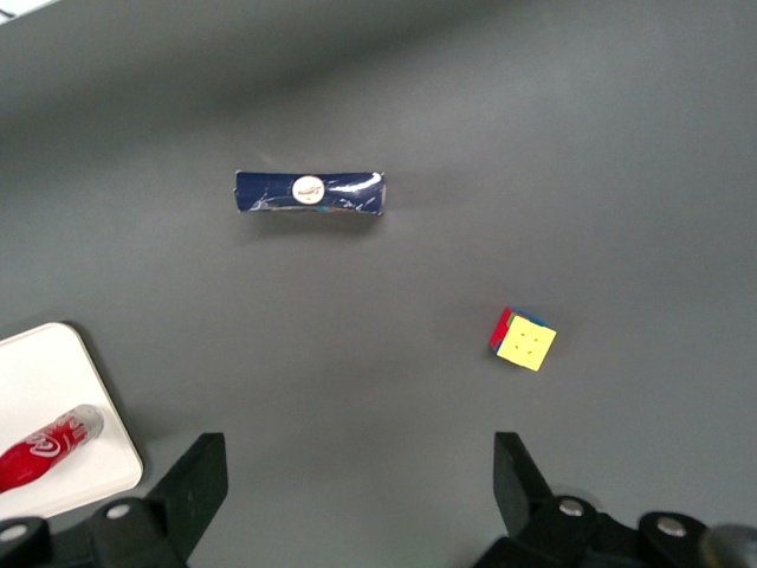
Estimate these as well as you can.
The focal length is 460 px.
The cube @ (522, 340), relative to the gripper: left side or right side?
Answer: right
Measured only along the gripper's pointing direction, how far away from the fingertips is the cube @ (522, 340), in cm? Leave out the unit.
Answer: 40.7
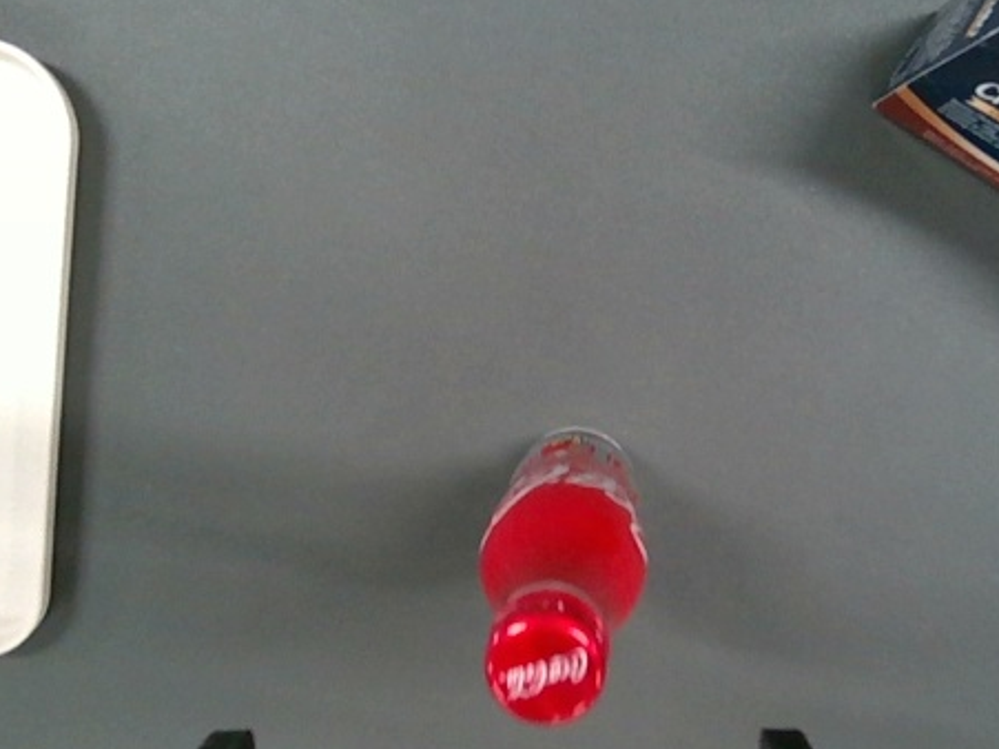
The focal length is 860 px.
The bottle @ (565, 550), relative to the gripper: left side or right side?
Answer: right
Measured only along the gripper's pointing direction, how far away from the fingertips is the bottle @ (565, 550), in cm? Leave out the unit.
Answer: 8.3
